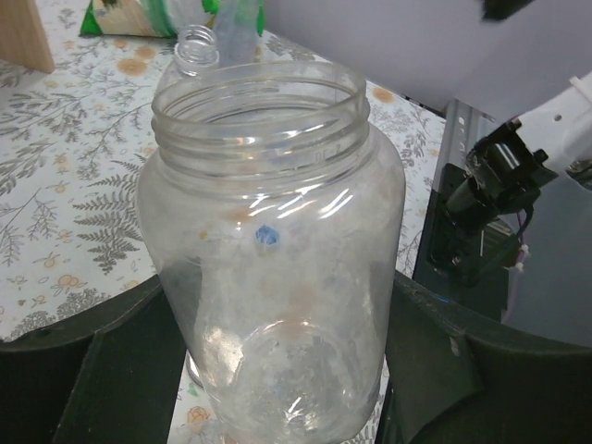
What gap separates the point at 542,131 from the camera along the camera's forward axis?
0.37 m

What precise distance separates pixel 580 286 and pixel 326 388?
58.3 cm

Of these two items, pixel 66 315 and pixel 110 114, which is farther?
pixel 110 114

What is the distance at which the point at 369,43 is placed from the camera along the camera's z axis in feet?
2.17

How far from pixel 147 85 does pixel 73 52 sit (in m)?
0.11

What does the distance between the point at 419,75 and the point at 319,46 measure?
0.647ft

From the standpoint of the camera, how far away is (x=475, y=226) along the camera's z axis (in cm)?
48.0

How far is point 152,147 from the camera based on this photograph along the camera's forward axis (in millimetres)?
446

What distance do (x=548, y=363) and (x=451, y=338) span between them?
1.14 inches

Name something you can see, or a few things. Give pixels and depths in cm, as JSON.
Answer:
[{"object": "blue-tinted bottle", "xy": [235, 32], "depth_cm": 37.5}]

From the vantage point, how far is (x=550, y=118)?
0.36m

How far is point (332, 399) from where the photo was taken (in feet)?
0.33

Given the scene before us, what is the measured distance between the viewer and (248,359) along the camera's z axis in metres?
0.09

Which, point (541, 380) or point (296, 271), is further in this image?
point (296, 271)

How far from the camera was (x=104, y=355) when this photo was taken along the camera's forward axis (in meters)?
0.07

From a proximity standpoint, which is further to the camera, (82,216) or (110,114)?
(110,114)

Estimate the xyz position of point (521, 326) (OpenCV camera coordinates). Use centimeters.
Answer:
(29.0, 12.6, 44.8)

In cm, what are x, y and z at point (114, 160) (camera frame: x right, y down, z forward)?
(-20.4, -7.6, 42.2)
